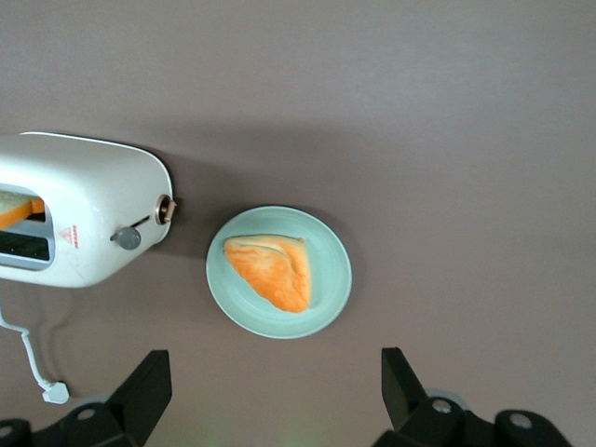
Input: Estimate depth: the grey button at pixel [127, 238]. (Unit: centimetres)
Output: 35.6 centimetres
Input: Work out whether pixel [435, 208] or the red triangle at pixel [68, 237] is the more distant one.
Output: pixel [435, 208]
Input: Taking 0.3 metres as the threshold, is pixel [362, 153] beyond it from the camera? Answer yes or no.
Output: yes
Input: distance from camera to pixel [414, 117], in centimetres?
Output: 43.2 centimetres
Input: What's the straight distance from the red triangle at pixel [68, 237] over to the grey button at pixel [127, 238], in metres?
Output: 0.053 metres
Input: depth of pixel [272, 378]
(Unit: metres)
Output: 0.577 metres
